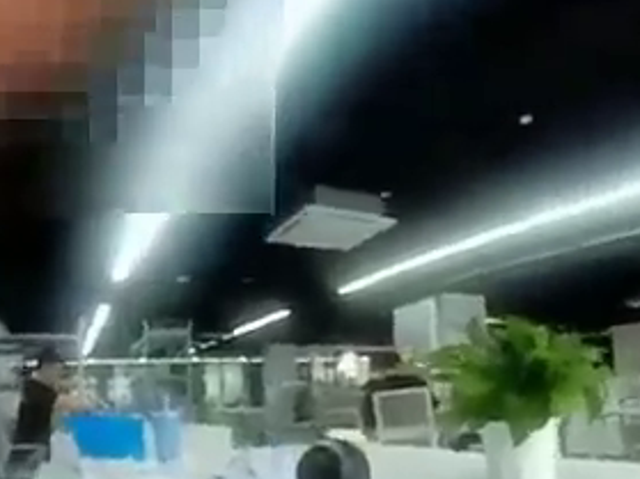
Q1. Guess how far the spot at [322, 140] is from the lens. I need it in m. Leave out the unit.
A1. 3.52

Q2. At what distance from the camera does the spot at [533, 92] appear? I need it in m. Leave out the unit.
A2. 2.85

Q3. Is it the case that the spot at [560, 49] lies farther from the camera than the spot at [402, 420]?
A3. No.

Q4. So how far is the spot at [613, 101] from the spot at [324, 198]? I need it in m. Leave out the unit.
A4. 2.41

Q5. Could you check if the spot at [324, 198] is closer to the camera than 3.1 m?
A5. No.

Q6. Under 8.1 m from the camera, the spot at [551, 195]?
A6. Yes.

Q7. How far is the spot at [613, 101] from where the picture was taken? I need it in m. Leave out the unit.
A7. 2.75

